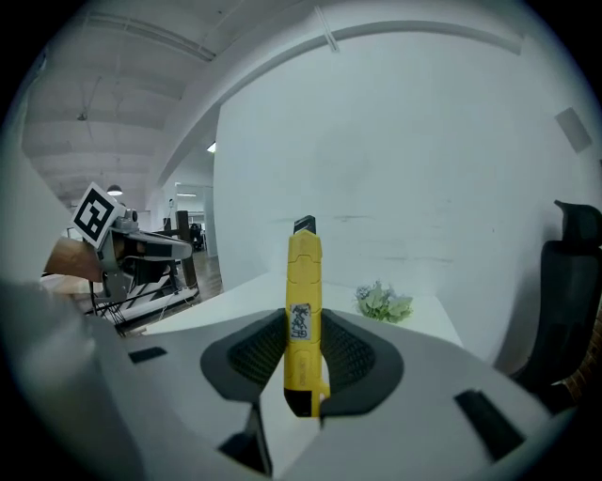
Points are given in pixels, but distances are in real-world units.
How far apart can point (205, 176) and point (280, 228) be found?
501.8 centimetres

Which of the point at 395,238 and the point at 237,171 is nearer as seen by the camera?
the point at 395,238

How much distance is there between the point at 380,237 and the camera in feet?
1.599

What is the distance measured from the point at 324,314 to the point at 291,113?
87.2 cm

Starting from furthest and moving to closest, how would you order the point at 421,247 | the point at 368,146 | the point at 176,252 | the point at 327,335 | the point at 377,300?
the point at 368,146 > the point at 421,247 > the point at 377,300 > the point at 176,252 > the point at 327,335

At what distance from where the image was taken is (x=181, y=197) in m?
3.621

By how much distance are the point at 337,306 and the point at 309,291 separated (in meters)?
0.396

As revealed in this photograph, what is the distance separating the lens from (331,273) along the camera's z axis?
0.598 metres

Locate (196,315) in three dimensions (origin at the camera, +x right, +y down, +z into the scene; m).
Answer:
(-0.359, 0.251, 0.376)

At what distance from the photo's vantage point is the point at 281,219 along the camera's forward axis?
0.695 m

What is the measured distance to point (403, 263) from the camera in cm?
45.5

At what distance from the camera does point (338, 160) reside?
52.5 cm

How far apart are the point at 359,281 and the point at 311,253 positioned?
1.656ft

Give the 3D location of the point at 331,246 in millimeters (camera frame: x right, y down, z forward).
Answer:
(117, 27, 586)

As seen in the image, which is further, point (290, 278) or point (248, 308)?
point (248, 308)

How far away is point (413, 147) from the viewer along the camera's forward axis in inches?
15.01

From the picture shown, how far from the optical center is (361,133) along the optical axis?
0.462 m
